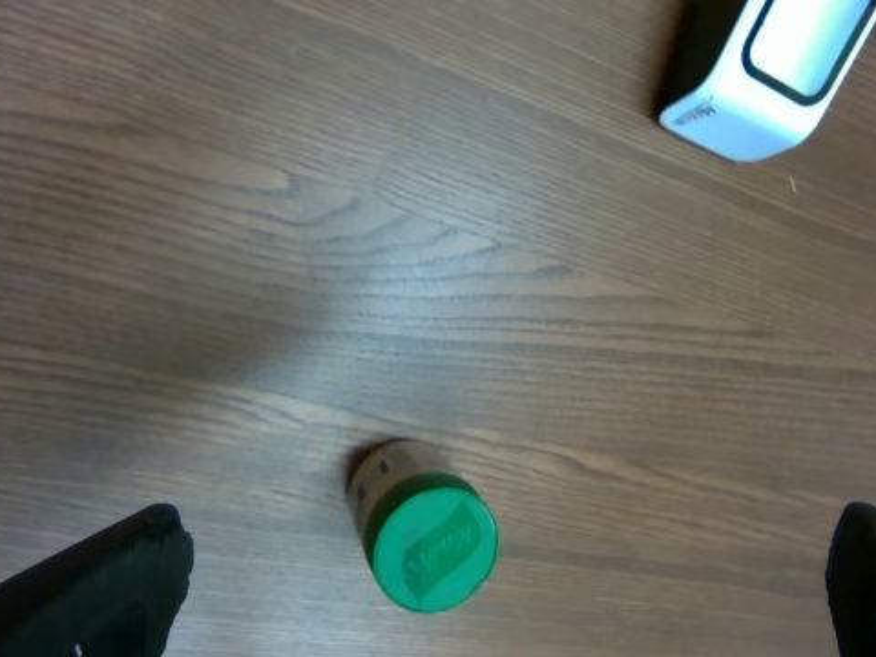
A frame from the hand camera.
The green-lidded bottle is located 20.5 cm from the end effector's fingertips.
